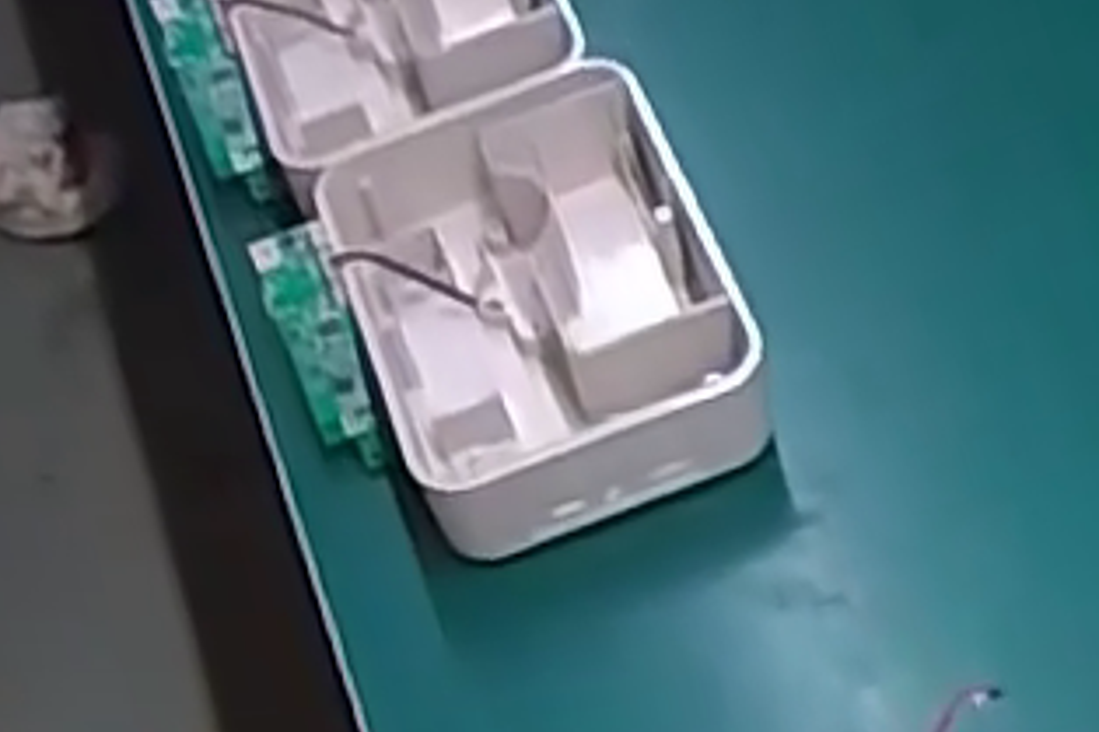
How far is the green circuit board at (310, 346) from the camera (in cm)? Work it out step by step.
Edges: (284, 229), (372, 470)
Physical size: about 7.4 cm
Size in pixels = sqrt((372 - 284)^2 + (470 - 229)^2) = 257 px
Focal length: about 1970 px
Distance from the camera = focal length * physical size / size in pixels = 1970 * 7.4 / 257 = 56.7 cm
